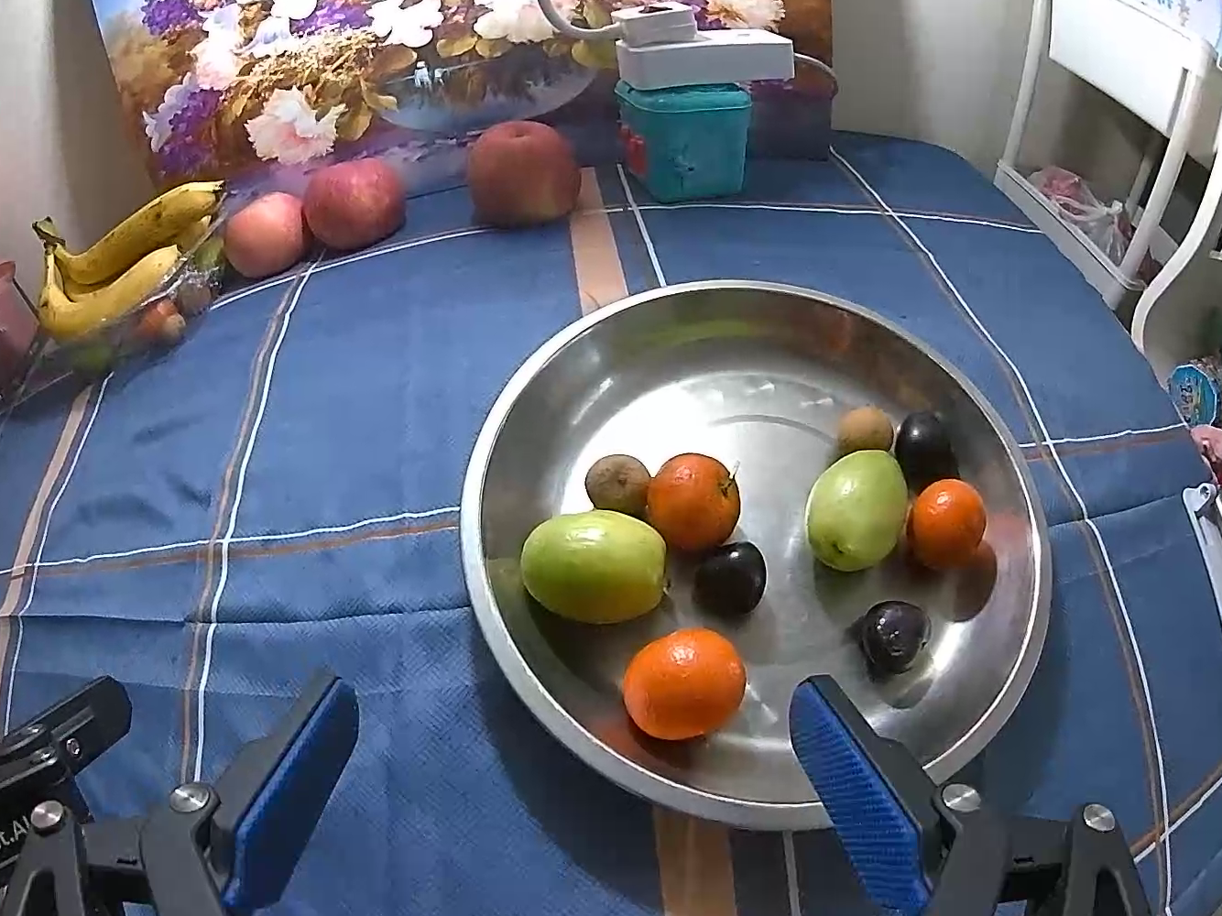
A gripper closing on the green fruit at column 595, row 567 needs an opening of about 1.9 in.
